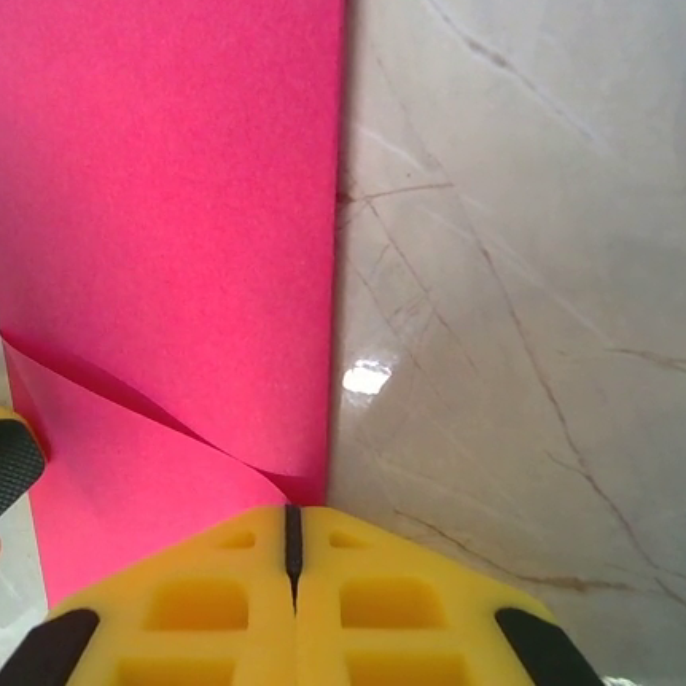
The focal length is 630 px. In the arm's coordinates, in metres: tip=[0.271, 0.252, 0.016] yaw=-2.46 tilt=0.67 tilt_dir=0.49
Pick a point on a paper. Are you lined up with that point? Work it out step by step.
Paper: pixel (150, 69)
Going straight down, the gripper lands at: (321, 519)
Gap right in the picture ≈ -0.030 m
Gap up in the picture ≈ 0.067 m
Picture right, in the arm's axes = (cos(yaw), sin(yaw)) = (cos(-2.46), sin(-2.46)) = (-0.777, -0.630)
Picture up, in the arm's axes = (-sin(yaw), cos(yaw)) = (0.630, -0.777)
Move = gap right * picture right + gap up * picture up = -0.030 * (-0.777, -0.630) + 0.067 * (0.630, -0.777) = (0.066, -0.033) m
Target = tip + move = (0.271, 0.252) + (0.066, -0.033) = (0.337, 0.219) m
Length of the move = sqrt(0.066^2 + (-0.033)^2) = 0.074 m
Lined up (within 0.02 m)? 0.074 >= 0.02, so no
